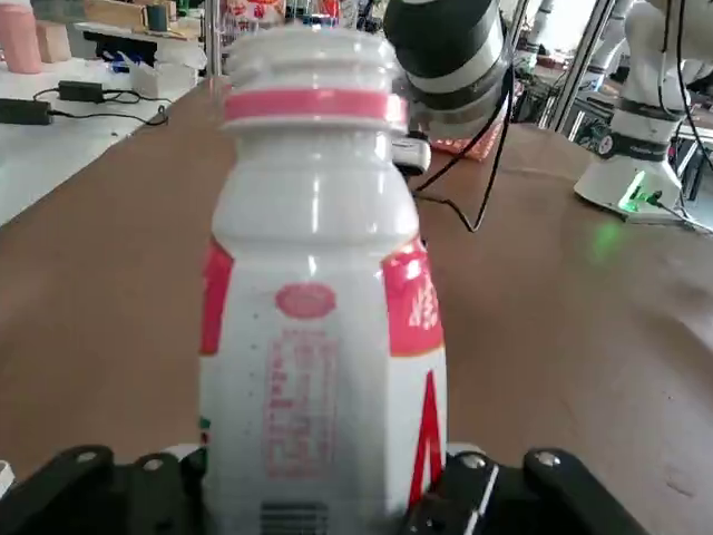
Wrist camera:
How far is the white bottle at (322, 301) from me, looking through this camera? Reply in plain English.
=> Approximately 8.4 centimeters.
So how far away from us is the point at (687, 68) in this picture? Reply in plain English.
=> The camera is 77.8 centimeters from the point at (687, 68).
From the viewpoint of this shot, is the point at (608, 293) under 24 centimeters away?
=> no
